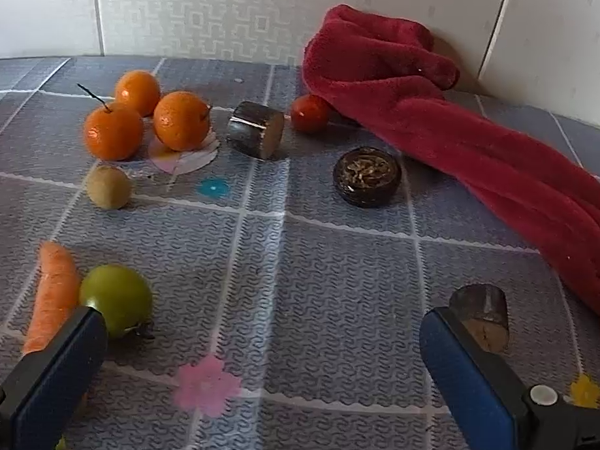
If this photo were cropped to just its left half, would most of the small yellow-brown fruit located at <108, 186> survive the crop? yes
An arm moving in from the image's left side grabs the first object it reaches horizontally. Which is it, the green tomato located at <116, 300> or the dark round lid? the green tomato
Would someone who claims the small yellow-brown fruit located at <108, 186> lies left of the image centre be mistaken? no
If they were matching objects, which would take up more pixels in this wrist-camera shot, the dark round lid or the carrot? the carrot
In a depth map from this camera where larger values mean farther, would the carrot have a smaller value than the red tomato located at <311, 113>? yes
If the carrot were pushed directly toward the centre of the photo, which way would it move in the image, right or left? right
